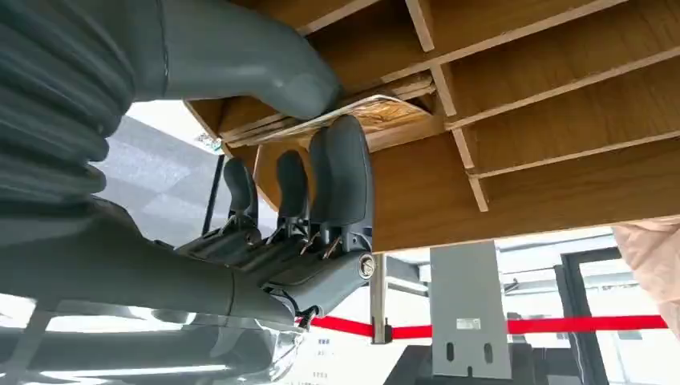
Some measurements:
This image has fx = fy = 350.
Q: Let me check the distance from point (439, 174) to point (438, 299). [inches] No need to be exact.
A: 37
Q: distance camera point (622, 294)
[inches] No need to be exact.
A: 116
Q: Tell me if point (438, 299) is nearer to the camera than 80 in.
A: Yep.
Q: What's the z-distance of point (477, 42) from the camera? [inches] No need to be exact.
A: 4
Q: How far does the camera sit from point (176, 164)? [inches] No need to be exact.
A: 73
